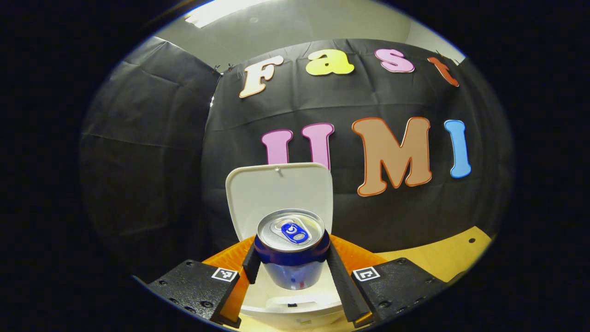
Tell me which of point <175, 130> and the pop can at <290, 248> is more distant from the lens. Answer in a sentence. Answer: Out of point <175, 130> and the pop can at <290, 248>, the one further from the camera is point <175, 130>.
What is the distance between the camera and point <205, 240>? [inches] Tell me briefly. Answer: The camera sees point <205, 240> at a depth of 25 inches.
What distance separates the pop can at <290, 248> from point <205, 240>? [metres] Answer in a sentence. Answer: The distance separating the pop can at <290, 248> and point <205, 240> is roughly 0.88 metres.
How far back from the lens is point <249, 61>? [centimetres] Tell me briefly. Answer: The distance from the camera to point <249, 61> is 70 centimetres.
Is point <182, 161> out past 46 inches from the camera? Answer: No.
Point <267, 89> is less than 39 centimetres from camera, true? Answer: No.
